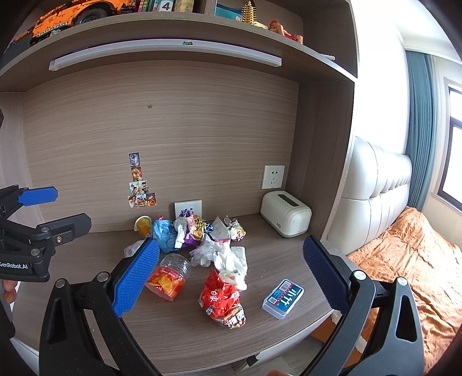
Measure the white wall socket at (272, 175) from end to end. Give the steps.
True span ≈ 8.1 cm
Endpoints: (271, 188), (274, 165)
Apparent span = √((274 − 271)² + (188 − 165)²) = 23 px
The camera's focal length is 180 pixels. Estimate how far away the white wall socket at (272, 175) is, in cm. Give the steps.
Distance = focal length × true span / apparent span = 180 × 8.1 / 23 = 63.4 cm
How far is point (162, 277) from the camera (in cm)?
29.9
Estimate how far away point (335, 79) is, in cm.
35.2
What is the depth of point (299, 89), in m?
0.510
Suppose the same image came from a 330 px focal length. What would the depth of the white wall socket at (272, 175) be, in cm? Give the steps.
Distance = focal length × true span / apparent span = 330 × 8.1 / 23 = 116.2 cm
